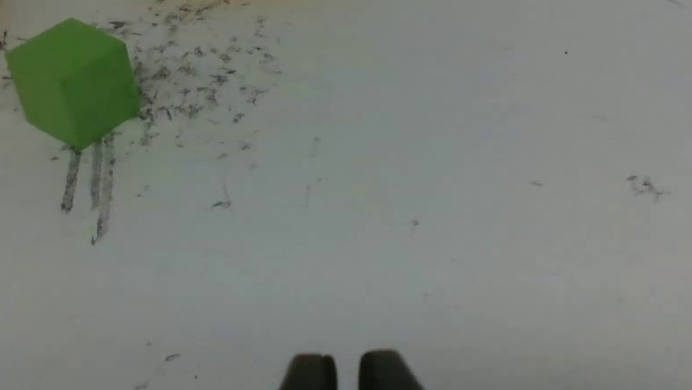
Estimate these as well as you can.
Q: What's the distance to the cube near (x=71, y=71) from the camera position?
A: 30.5cm.
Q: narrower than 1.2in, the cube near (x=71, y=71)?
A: No.
